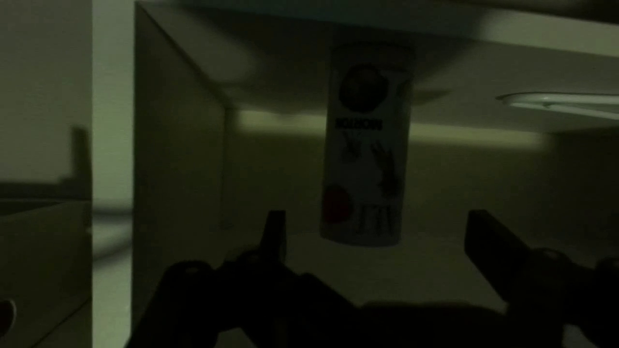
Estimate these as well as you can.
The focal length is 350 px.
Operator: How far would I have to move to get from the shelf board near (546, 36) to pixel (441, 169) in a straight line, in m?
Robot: 0.414 m
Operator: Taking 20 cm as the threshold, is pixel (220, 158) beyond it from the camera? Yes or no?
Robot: yes
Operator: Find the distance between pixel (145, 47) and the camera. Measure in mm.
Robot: 132 mm
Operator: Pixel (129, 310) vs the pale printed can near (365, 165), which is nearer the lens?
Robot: pixel (129, 310)
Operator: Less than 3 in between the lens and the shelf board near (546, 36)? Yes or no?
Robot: no
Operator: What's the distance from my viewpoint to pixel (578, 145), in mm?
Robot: 572 mm
